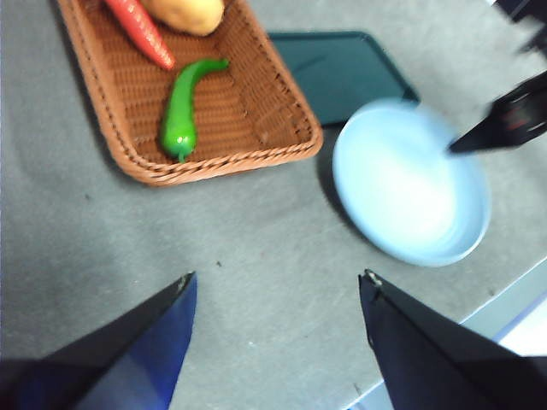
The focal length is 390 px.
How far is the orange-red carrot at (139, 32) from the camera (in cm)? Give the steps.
Real size ~ 2.7 cm
Edge pixels: (130, 39), (153, 24)
Size in the image = sqrt((153 - 130)**2 + (39 - 24)**2) = 27 px
Distance from the camera = focal length * real size / size in the image = 390 * 2.7 / 27 = 39.0 cm
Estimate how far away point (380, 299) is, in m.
0.110
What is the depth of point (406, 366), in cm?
9.7
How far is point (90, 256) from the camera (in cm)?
30.3
